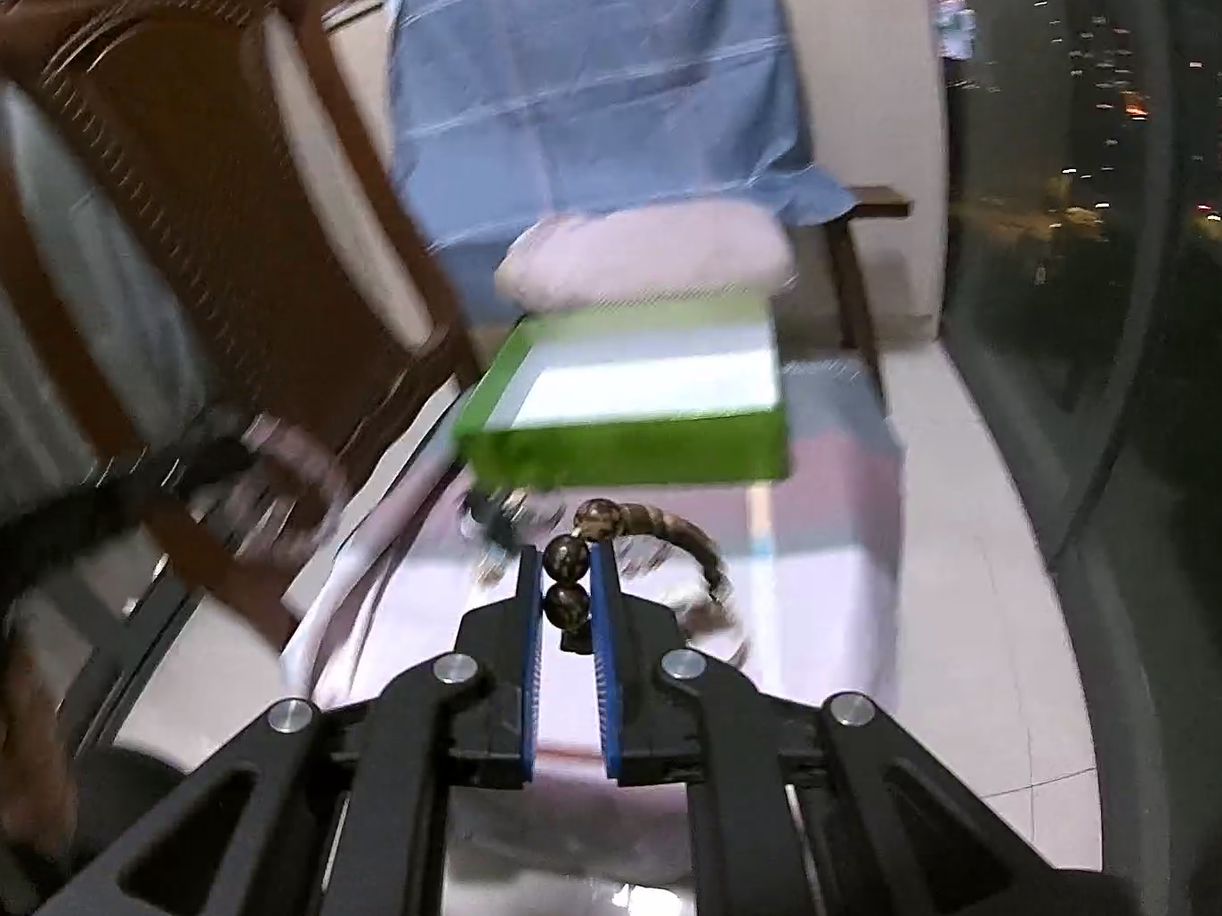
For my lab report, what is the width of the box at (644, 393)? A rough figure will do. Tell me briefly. It's about 31 centimeters across.
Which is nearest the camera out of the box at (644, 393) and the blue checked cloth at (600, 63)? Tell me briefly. It looks like the box is nearer.
